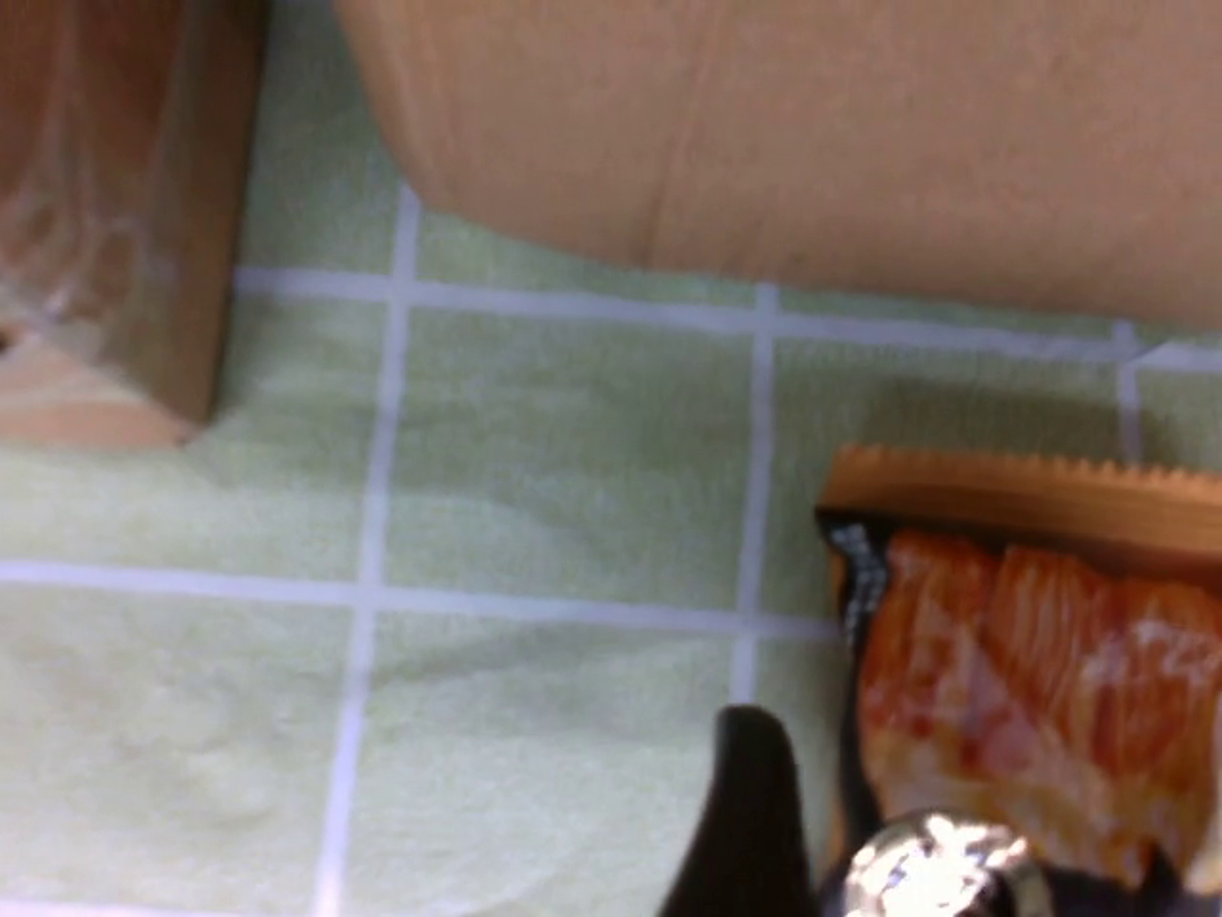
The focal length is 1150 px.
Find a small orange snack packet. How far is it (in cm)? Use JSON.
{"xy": [1028, 602], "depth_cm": 13.1}
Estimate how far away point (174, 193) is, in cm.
12.6
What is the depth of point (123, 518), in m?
0.15
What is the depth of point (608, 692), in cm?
15.4
